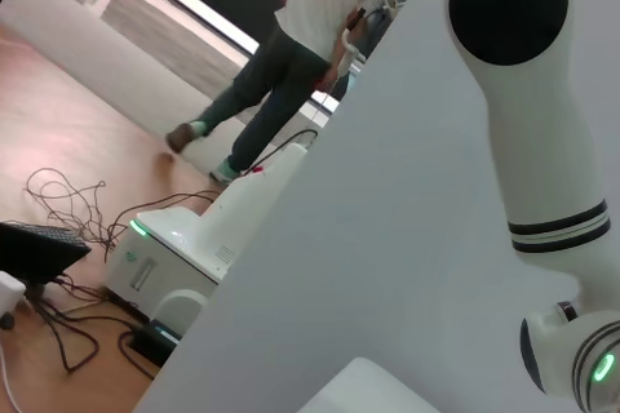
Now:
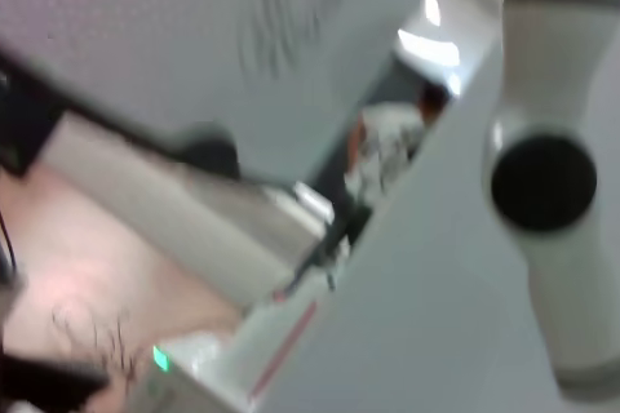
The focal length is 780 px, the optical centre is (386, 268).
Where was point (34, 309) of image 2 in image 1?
[8, 179]
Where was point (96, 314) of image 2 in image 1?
[73, 186]
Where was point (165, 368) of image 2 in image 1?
[144, 234]
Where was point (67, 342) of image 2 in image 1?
[43, 212]
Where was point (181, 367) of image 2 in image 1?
[160, 234]
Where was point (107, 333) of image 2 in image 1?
[85, 205]
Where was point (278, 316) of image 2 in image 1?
[256, 187]
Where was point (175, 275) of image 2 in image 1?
[153, 150]
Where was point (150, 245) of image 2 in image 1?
[127, 119]
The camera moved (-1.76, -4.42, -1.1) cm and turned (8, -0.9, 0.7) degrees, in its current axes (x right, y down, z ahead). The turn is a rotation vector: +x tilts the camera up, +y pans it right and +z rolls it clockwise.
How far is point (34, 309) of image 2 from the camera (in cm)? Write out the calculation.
Match in image 1: (8, 179)
Lens distortion: small
Without the rotation = (8, 179) rotated by (-8, 0.9, -0.7) degrees = (25, 293)
Disparity in y = 293 − 309 = -16 px
Pixels from centre = 293 − 268 = 25 px
Depth = (focal length × move down − pixels from centre × move ahead) / disparity = (780 × (-4.42) − 25 × (-1.1)) / (-16) = (-3447.6 − (-27.5)) / (-16) = -3420.1 / (-16) = 213.8 cm
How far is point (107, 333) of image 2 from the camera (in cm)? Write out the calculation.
Match in image 1: (85, 205)
Lens distortion: small
Without the rotation = (85, 205) rotated by (-8, 0.9, -0.7) degrees = (99, 318)
Disparity in y = 318 − 333 = -15 px
Pixels from centre = 318 − 268 = 50 px
Depth = (focal length × move down − pixels from centre × move ahead) / disparity = (780 × (-4.42) − 50 × (-1.1)) / (-15) = (-3447.6 − (-55)) / (-15) = -3392.6 / (-15) = 226.2 cm
